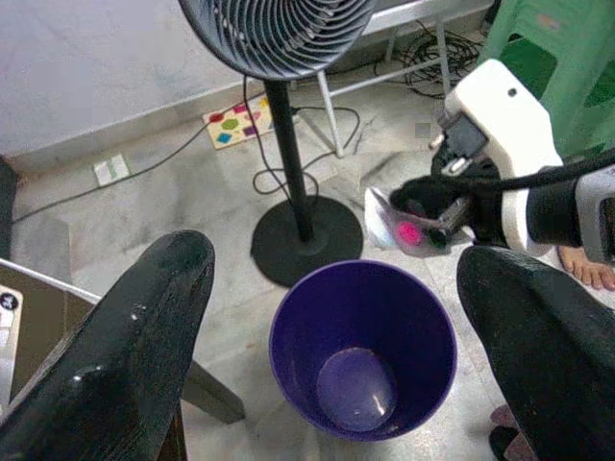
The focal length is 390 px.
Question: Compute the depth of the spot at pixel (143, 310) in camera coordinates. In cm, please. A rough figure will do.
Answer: 6 cm

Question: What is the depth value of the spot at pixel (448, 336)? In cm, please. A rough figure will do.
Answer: 60 cm

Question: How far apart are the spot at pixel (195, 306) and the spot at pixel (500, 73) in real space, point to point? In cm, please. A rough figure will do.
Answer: 20 cm

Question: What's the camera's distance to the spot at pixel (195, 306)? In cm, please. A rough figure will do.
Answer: 9 cm

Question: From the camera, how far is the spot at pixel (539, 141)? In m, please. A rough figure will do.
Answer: 0.21 m

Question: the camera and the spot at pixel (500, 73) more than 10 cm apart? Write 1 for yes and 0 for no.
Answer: 1

